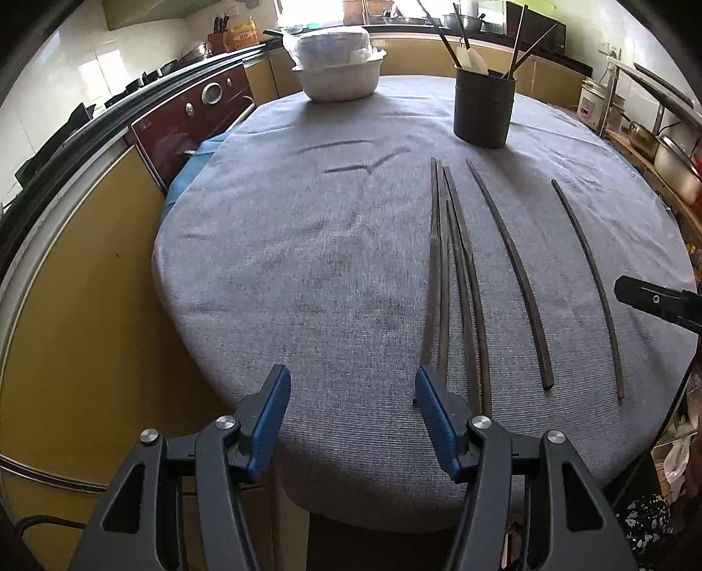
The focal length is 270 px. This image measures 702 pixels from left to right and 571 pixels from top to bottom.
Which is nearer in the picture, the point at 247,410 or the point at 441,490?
the point at 247,410

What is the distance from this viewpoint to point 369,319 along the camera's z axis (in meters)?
0.166

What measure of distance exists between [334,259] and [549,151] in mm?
364

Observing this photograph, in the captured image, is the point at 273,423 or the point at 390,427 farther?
the point at 390,427

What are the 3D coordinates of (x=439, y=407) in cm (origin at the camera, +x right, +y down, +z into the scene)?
(3.1, 3.7, 8.6)

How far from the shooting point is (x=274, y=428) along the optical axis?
8.9cm

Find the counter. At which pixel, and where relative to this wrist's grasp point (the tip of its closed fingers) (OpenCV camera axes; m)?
(307, 272), offset (-0.031, -0.056, 0.060)

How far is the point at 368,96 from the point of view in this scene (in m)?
0.415

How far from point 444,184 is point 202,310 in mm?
240

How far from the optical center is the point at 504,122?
0.776 feet

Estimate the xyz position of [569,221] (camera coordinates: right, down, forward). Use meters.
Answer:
(0.216, -0.079, 0.192)

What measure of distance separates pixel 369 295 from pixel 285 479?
12.9 cm

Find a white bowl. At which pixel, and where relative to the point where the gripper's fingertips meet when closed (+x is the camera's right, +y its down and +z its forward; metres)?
(336, 78), offset (-0.025, -0.430, 0.227)

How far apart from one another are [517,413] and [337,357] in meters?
0.112

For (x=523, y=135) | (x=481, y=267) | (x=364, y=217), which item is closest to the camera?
(x=481, y=267)

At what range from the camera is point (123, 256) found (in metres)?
0.249

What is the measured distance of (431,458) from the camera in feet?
0.388

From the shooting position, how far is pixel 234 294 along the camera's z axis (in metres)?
0.190

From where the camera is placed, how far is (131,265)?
0.263 metres
